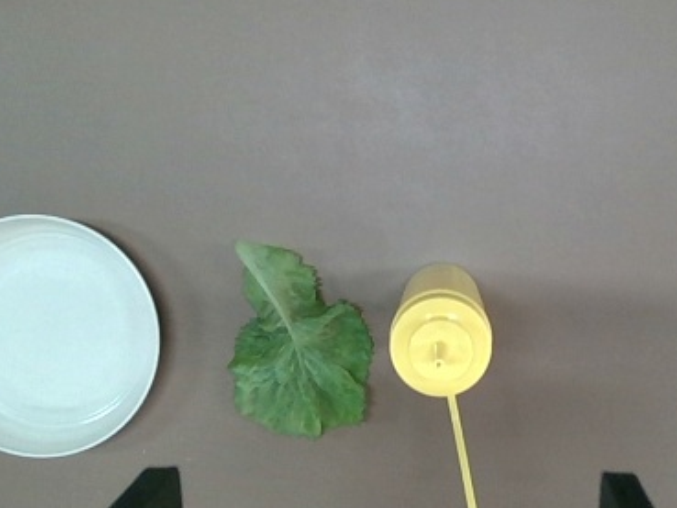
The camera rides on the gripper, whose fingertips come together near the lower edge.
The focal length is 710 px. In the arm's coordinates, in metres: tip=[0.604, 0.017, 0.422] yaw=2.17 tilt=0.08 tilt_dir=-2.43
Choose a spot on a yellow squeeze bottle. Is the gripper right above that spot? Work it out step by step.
Yellow squeeze bottle: at (443, 338)
Where the gripper would land: (426, 318)
Offset right in the picture: about 0.009 m
Offset up in the picture: about -0.010 m
Picture right, in the arm's axes = (cos(yaw), sin(yaw)) = (cos(2.17), sin(2.17)) = (-0.564, 0.826)
Picture up, in the arm's axes = (-sin(yaw), cos(yaw)) = (-0.826, -0.564)
Move = offset right * picture right + offset up * picture up = 0.009 * (-0.564, 0.826) + (-0.010) * (-0.826, -0.564) = (0.003, 0.013) m
Target = tip + move = (0.604, 0.017) + (0.003, 0.013) = (0.607, 0.030) m
Distance to move = sqrt(0.003^2 + 0.013^2) = 0.013 m
Lined up (within 0.02 m)? 0.013 < 0.02, so yes
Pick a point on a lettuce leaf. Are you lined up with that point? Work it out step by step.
Lettuce leaf: at (299, 365)
Where the gripper would land: (426, 318)
Offset right in the picture: about -0.107 m
Offset up in the picture: about -0.060 m
Picture right, in the arm's axes = (cos(yaw), sin(yaw)) = (cos(2.17), sin(2.17)) = (-0.564, 0.826)
Picture up, in the arm's axes = (-sin(yaw), cos(yaw)) = (-0.826, -0.564)
Move = offset right * picture right + offset up * picture up = -0.107 * (-0.564, 0.826) + (-0.060) * (-0.826, -0.564) = (0.110, -0.055) m
Target = tip + move = (0.604, 0.017) + (0.110, -0.055) = (0.714, -0.038) m
Distance to move = sqrt(0.110^2 + (-0.055)^2) = 0.123 m
Lined up (within 0.02 m)? 0.123 >= 0.02, so no
